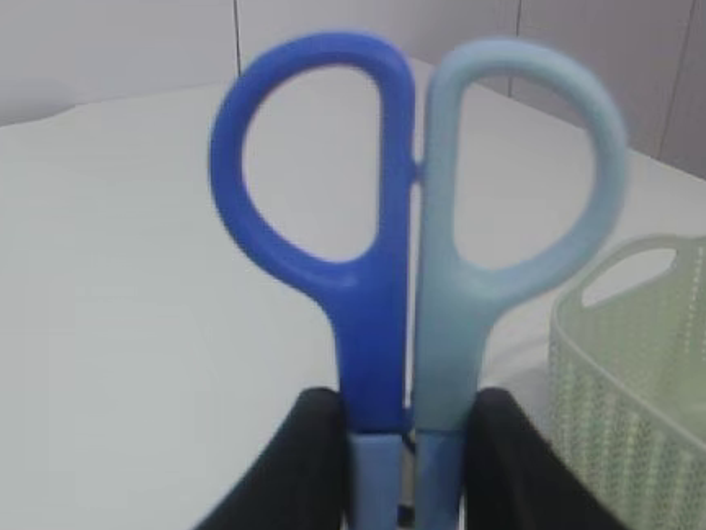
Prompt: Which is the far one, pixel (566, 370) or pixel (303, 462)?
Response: pixel (566, 370)

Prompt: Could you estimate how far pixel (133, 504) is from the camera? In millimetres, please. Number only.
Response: 367

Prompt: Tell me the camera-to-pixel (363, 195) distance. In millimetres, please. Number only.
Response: 638

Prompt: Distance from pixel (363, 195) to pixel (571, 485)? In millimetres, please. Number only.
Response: 554

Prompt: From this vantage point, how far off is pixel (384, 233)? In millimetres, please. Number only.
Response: 102

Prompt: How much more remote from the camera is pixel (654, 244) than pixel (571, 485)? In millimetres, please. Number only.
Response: 291

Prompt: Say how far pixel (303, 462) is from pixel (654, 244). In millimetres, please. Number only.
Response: 325

